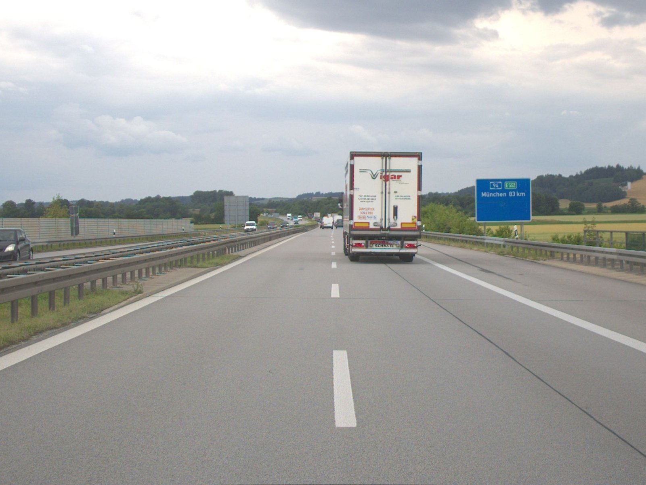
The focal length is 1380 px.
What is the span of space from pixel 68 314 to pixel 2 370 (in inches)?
313

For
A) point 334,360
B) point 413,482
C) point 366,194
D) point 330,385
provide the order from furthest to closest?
1. point 366,194
2. point 334,360
3. point 330,385
4. point 413,482

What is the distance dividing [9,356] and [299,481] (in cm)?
804

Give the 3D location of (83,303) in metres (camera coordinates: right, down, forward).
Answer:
(-4.22, 1.07, 24.37)

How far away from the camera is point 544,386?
13.2m

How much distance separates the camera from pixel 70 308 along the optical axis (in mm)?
22979

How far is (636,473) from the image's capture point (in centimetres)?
852

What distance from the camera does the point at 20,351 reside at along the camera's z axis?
53.2 ft

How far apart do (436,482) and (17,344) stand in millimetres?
9384

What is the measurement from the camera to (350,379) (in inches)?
530

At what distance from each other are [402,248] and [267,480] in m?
40.7

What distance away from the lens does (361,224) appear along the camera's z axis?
48.5 metres

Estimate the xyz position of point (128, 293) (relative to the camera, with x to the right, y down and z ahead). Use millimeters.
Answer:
(-3659, 958, 26054)

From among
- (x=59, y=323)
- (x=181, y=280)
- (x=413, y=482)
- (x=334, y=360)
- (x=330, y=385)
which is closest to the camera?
(x=413, y=482)

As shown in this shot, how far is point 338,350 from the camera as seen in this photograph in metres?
16.6

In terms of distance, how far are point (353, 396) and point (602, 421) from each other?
2367mm

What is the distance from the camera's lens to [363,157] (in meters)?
48.4

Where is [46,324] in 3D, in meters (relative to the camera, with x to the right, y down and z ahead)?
(-3.89, 1.14, 19.44)

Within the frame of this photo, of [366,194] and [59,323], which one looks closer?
[59,323]

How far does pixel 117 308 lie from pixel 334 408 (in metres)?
12.5

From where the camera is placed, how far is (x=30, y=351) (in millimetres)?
16064

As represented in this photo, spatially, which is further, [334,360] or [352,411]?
[334,360]

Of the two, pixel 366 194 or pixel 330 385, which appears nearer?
pixel 330 385
